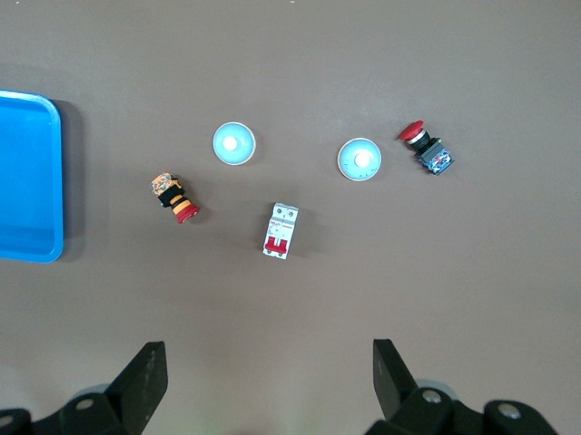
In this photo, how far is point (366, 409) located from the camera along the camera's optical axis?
622 millimetres

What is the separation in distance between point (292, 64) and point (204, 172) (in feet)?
0.69

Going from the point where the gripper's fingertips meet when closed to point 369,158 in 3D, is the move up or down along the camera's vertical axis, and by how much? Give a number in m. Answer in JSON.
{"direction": "up", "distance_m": 0.145}

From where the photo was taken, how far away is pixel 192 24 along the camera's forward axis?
0.51 m

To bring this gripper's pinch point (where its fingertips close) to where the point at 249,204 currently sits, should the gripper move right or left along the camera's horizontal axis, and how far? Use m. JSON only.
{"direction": "left", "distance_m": 0.058}

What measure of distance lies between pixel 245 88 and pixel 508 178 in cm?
41.8

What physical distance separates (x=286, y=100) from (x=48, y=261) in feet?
1.50

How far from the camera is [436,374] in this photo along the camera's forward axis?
0.60 metres

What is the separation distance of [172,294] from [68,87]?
0.36 meters

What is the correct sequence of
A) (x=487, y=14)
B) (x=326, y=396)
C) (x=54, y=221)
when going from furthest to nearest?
(x=326, y=396)
(x=54, y=221)
(x=487, y=14)

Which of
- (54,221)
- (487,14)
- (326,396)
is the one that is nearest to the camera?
(487,14)

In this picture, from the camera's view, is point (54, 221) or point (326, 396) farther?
point (326, 396)

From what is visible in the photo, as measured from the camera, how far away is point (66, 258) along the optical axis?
0.59m

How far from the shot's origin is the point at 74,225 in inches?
22.87

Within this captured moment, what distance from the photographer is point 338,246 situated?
563 mm

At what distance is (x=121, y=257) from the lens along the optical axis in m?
0.59

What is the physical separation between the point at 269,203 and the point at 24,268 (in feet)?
1.46

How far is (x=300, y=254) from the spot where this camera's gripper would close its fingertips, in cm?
40.7

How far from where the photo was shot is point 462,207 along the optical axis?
53.9cm

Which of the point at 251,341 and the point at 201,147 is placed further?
the point at 251,341

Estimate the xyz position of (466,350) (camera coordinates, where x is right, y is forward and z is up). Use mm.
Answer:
(292, 587, -222)

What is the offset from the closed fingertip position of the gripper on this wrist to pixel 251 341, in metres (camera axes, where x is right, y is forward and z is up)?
(-0.061, 0.443, -0.152)

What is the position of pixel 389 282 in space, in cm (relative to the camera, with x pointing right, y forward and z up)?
(15.8, 57.1, -10.3)

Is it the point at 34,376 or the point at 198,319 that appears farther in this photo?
the point at 34,376

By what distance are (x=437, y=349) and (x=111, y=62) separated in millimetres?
693

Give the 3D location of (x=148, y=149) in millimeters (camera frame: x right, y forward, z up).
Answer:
(-226, 549, 108)

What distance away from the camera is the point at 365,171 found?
50.2cm
